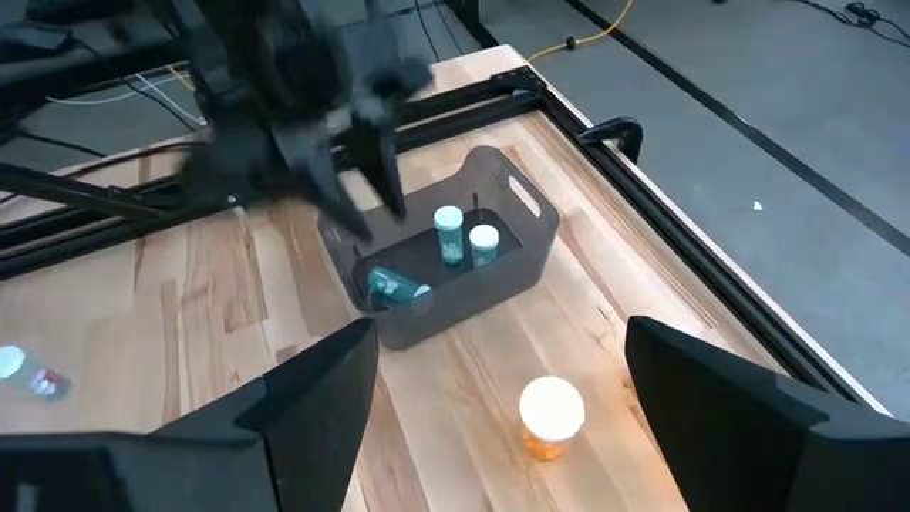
Could you estimate the x, y, z coordinates of the white lid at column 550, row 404 relative to the camera? I'd like them in cm, and the axes are x right, y down, z forward.
Answer: [5.9, 10.4, 32.0]
Using the camera axes x right, y down, z forward, what are the x, y, z coordinates of the bottle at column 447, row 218 in cm?
Answer: [-1.8, -3.5, 43.4]
